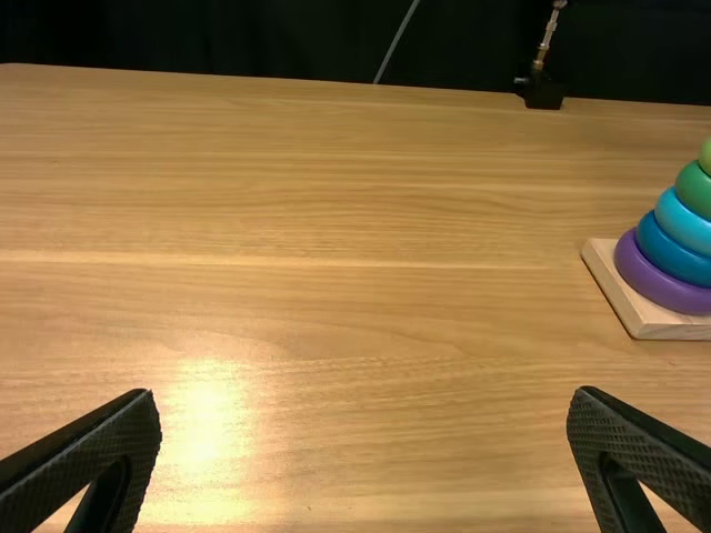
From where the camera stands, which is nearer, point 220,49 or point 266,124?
point 266,124

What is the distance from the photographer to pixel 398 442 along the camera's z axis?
0.218m

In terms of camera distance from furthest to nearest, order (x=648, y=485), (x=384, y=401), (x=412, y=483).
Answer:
(x=384, y=401) > (x=412, y=483) > (x=648, y=485)

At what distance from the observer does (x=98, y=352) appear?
243 mm

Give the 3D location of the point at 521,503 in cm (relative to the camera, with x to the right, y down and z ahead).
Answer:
(7.6, 11.2, 20.1)

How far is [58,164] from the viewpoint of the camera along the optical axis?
379 millimetres

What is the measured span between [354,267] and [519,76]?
0.427 meters

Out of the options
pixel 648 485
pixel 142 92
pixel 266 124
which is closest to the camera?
pixel 648 485

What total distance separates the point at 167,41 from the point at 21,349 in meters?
0.458

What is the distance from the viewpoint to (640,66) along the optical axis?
1.975ft

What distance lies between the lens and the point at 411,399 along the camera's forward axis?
0.237m

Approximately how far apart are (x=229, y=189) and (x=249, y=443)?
22.9 centimetres

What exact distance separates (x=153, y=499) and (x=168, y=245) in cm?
17.7

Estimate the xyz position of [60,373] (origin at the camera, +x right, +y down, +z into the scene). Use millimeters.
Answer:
(-161, 59, 232)

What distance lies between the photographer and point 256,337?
10.23 inches

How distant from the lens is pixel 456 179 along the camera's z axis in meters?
0.413

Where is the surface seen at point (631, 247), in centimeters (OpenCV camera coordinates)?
(18.6, -1.2, 29.4)

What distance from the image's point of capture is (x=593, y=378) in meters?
0.257

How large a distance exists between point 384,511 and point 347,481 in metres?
0.021

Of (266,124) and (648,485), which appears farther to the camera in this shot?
(266,124)

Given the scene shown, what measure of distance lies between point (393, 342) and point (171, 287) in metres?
0.149

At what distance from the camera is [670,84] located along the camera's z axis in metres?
0.622

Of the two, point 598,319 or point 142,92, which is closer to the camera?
point 598,319
